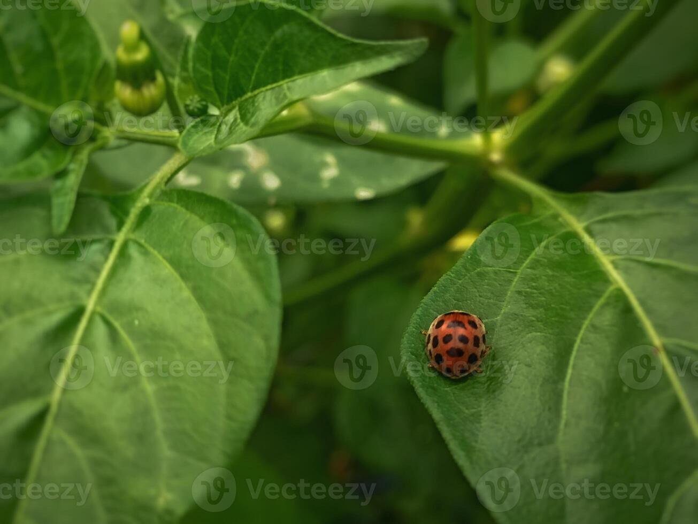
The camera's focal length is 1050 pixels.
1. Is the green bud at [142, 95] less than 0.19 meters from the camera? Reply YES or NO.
YES
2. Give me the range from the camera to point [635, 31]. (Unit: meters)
0.122 meters.
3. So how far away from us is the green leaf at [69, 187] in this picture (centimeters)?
About 11.7 centimeters.
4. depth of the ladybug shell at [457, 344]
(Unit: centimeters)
About 9.7 centimeters from the camera.
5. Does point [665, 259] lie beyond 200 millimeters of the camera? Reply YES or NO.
NO
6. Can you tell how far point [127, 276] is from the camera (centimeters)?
11.2 centimeters or so.
